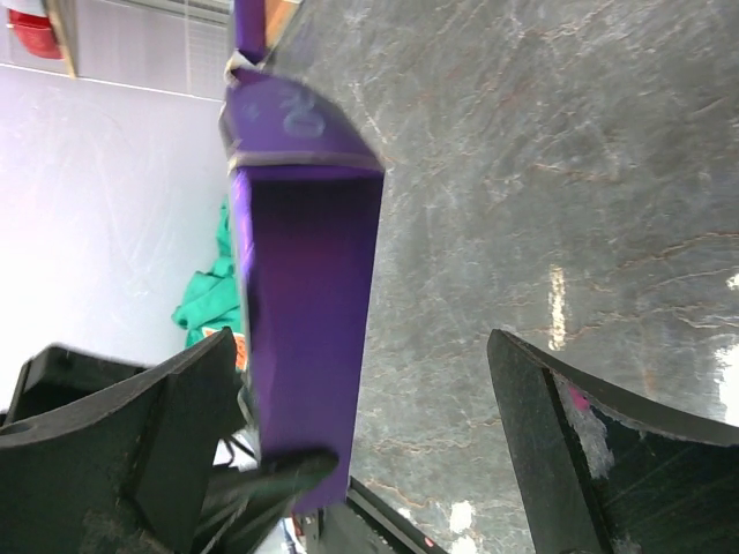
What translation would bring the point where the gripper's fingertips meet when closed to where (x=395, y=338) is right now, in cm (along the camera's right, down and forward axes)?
(2.5, 2.9, 21.8)

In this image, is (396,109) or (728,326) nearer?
(728,326)

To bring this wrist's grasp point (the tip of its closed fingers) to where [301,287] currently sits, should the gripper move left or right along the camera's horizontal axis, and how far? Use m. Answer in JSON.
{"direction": "left", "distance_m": 0.018}

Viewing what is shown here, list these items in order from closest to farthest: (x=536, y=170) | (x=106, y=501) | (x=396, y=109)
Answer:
(x=106, y=501)
(x=536, y=170)
(x=396, y=109)

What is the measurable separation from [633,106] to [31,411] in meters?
0.28

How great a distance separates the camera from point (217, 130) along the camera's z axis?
0.83m

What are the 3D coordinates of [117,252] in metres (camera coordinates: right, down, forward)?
(-0.423, -0.044, 0.757)

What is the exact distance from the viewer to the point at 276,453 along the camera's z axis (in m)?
0.19

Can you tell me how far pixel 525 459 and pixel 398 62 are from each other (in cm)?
31.4

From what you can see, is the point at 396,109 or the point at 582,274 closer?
the point at 582,274

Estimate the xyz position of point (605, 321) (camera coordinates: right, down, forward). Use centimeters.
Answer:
(11.0, 2.0, 20.8)

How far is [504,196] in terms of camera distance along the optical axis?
259 mm

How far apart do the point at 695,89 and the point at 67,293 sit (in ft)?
2.73

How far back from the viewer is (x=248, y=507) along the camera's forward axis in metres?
0.20

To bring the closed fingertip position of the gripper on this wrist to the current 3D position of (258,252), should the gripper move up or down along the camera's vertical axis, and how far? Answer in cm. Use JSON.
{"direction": "up", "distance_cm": 2.8}

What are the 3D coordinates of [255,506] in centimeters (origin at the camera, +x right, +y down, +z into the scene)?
(-4.9, 10.0, 19.7)

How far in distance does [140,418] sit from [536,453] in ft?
0.29

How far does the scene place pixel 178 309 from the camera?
0.67 metres

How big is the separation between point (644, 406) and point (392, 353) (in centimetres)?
29.2

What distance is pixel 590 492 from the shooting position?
0.08 meters

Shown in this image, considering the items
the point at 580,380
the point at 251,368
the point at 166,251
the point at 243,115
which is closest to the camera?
the point at 580,380

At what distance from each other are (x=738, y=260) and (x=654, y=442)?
0.14 meters

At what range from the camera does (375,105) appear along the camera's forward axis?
0.38 m

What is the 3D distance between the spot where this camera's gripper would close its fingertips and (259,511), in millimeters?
109

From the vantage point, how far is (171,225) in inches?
31.29

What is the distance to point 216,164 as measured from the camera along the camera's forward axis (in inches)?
32.54

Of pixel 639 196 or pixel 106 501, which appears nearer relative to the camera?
pixel 106 501
